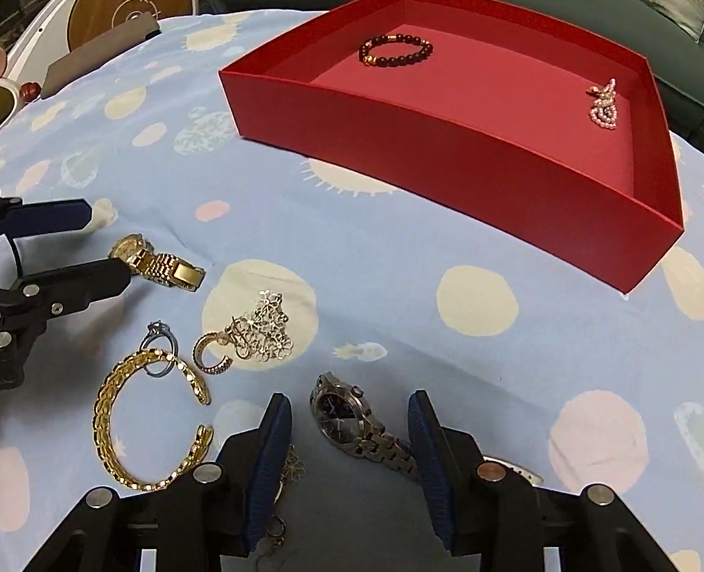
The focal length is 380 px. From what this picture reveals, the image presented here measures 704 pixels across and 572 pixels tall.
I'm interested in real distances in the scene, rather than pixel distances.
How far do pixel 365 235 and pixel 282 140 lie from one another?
0.083 metres

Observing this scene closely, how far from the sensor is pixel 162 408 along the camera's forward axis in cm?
13.3

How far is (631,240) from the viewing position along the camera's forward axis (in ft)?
0.397

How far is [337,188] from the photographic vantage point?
18.8cm

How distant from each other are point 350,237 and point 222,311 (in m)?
0.066

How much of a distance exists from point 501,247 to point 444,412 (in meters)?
0.081

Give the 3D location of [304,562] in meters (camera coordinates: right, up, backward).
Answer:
(-0.016, -0.093, -0.101)

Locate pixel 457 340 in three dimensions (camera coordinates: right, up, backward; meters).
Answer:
(0.041, -0.021, -0.141)

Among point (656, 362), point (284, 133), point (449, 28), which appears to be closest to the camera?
point (656, 362)

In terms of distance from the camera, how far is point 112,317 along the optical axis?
15.8 cm

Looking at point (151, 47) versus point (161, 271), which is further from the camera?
point (151, 47)

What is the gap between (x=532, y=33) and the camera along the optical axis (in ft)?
0.830

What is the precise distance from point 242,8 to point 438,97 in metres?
1.134

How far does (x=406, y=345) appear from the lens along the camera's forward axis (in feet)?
0.464

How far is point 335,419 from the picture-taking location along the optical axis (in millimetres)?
124

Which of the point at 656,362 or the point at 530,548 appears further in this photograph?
the point at 656,362

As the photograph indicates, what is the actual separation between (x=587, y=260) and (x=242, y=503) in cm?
16.1

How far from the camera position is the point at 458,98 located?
232 mm

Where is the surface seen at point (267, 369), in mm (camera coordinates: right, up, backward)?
(-32, -32, -140)

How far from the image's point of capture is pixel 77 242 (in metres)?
0.189

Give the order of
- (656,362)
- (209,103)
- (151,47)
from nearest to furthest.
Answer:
(656,362) → (209,103) → (151,47)

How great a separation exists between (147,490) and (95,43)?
67.0 centimetres
